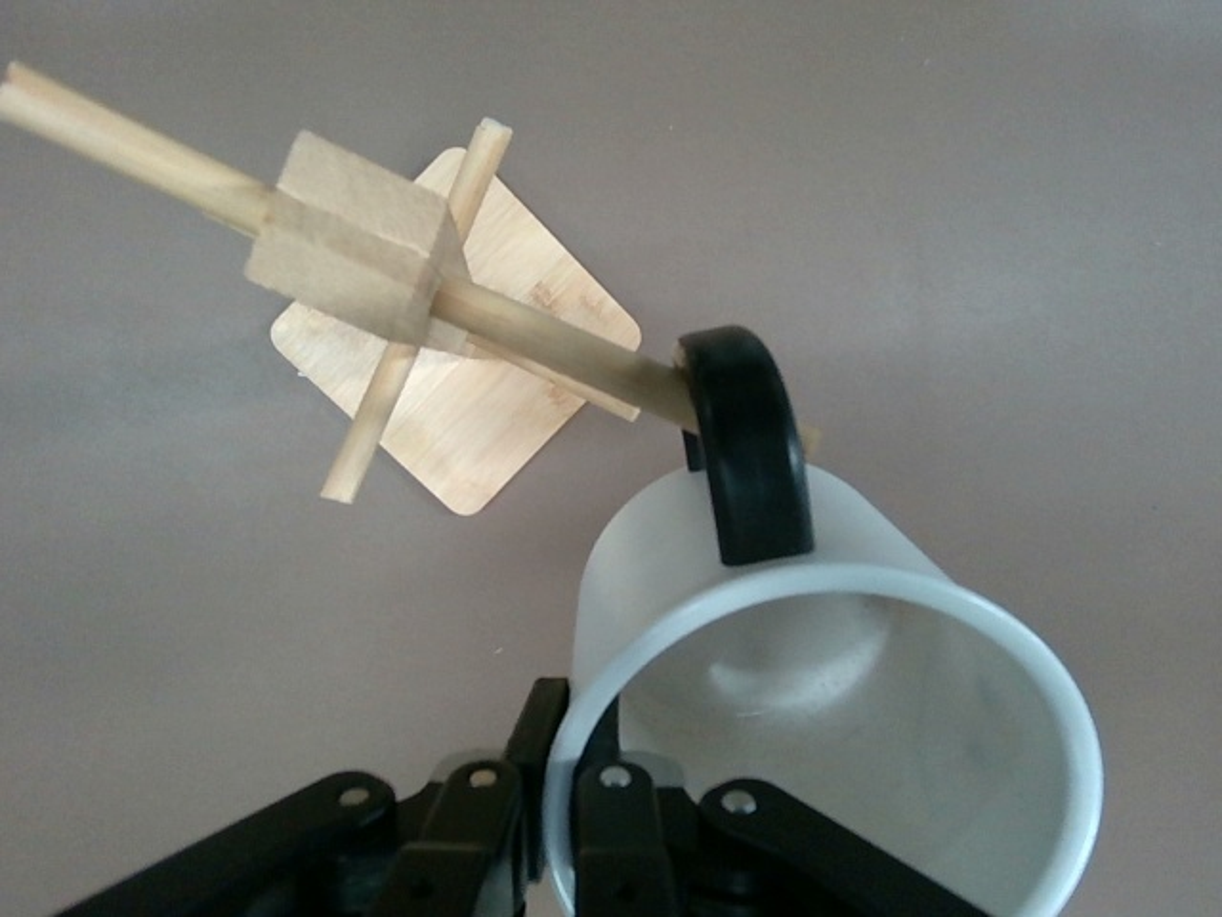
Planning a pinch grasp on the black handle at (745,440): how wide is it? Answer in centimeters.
Maybe 1.6 centimeters.

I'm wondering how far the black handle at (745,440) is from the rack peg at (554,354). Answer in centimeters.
About 6.2 centimeters, straight-line.

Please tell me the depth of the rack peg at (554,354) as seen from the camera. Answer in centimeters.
The depth is 16.6 centimeters.

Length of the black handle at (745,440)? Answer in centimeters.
Approximately 4.1 centimeters.

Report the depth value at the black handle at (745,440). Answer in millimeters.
It's 119 millimeters away.

